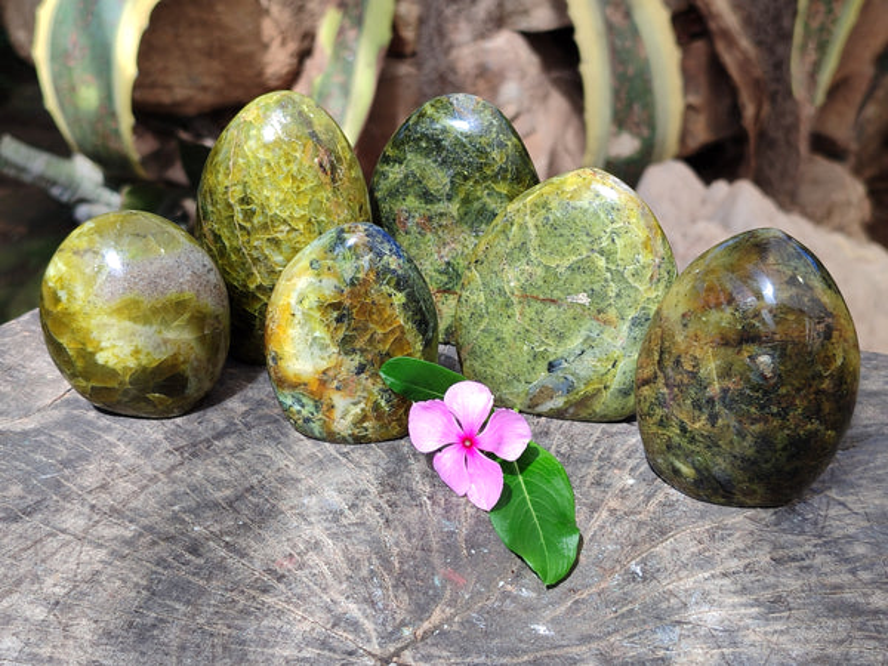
**depth of the spot at pixel (172, 455)
Report lengths in cm.**
~47.0 cm

**depth of the yellow-green opal stone at (749, 372)
Report lengths in cm.**
~42.8 cm

**depth of the flower petal at (483, 480)
Report lengths in cm.**
~44.0 cm

**depth of the spot at pixel (569, 265)
Report lengths in cm.**
~47.6 cm

**depth of the pink flower at (468, 440)
Report lengths in cm.**
~45.1 cm

**depth of the spot at pixel (350, 407)
Report lengths in cm.**
~47.3 cm

**what's the real distance the pink flower at (468, 440) to the flower petal at (483, 480)
Report lengths in cm.**
~1.7 cm

**Depth to the spot at pixel (466, 187), please. Report lengths in cm.**
~52.1 cm

